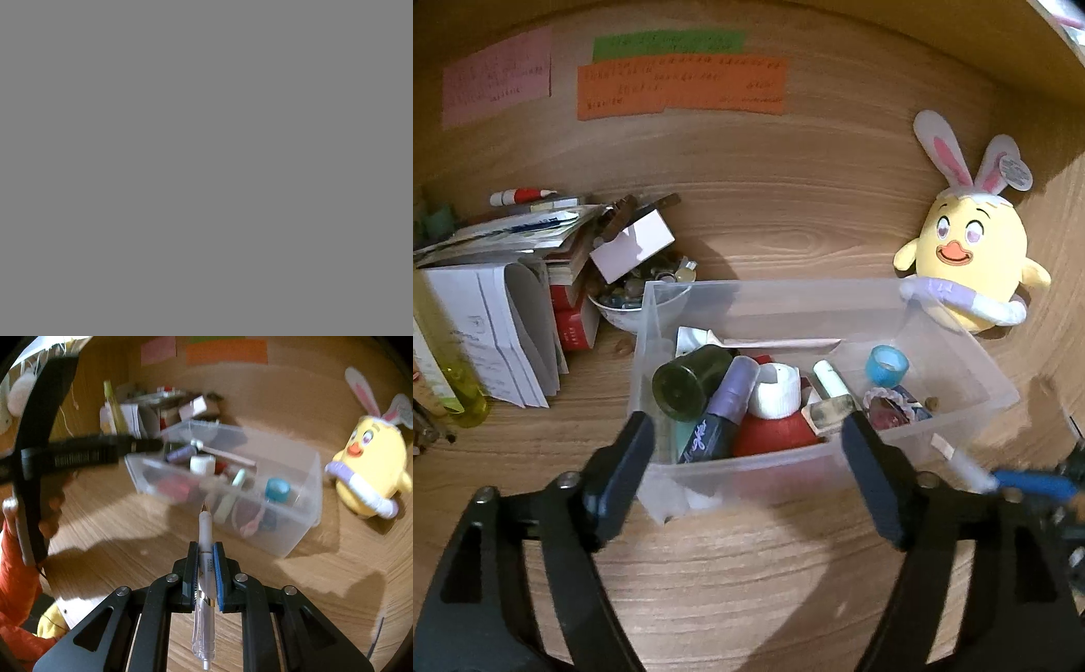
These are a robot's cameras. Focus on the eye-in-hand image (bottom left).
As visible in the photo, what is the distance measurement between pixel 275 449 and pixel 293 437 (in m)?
0.125

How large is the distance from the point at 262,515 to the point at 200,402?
288mm

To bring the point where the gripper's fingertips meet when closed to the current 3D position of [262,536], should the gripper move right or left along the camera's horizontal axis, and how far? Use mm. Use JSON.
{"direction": "right", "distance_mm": 61}

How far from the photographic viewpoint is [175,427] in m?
0.271

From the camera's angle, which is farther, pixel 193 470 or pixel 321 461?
pixel 321 461

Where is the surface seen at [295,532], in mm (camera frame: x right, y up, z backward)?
(83, -22, -126)

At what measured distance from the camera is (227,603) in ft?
0.207

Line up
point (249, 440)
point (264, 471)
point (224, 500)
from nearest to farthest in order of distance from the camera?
point (224, 500), point (249, 440), point (264, 471)

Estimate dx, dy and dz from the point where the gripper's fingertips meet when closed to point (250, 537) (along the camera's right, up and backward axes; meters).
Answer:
(0.052, 0.003, -0.044)

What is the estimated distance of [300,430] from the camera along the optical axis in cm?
27.5

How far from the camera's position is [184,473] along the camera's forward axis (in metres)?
0.161

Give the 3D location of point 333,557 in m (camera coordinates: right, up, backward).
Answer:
(0.171, -0.065, -0.149)

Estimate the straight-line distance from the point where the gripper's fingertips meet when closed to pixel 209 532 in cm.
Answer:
1.7

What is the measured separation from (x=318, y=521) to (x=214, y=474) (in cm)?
17.6

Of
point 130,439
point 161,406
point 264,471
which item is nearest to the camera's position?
point 130,439

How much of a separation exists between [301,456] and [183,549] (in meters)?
0.226

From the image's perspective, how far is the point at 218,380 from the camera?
292 mm

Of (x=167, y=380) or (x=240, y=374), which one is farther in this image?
(x=167, y=380)

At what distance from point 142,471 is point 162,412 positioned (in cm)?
20.1

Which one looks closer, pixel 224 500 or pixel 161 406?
pixel 224 500

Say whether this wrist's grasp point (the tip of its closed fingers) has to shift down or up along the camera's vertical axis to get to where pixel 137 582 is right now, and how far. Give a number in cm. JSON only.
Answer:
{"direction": "down", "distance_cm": 4.7}

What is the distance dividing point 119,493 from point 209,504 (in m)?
0.192

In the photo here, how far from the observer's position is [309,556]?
0.521 ft

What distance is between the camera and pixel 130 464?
21.6 cm

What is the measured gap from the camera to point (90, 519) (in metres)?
0.227

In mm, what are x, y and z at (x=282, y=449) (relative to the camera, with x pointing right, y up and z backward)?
(129, 96, -225)

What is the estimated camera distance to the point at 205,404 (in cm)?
29.2
